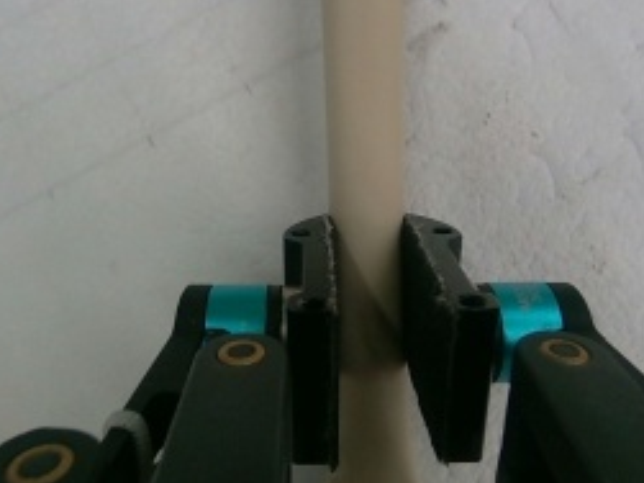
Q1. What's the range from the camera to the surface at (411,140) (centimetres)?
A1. 11.9 cm

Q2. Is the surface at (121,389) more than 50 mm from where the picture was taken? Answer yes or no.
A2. yes

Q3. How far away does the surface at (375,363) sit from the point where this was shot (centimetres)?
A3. 9.2 cm

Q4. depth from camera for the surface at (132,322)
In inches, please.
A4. 4.5 in

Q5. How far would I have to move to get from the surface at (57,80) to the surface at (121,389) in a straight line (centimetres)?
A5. 6.8 cm

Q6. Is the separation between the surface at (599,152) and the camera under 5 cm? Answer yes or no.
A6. no

